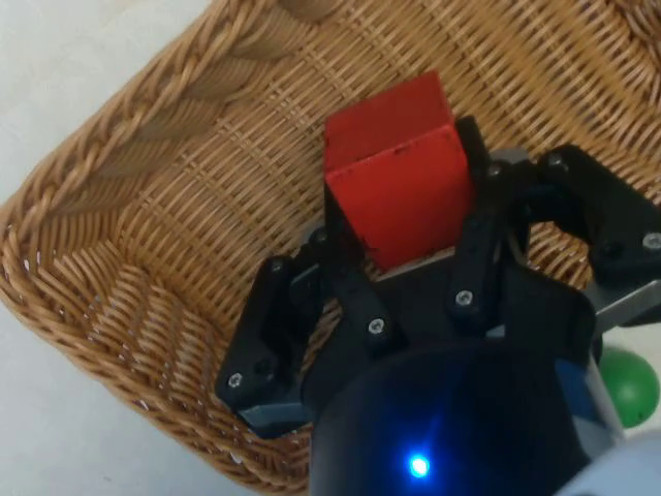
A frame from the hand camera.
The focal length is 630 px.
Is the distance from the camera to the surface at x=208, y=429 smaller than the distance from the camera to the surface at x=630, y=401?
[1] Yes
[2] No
1
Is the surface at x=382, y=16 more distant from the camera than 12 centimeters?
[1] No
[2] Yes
2
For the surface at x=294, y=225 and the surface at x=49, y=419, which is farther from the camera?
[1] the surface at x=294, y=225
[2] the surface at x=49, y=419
2
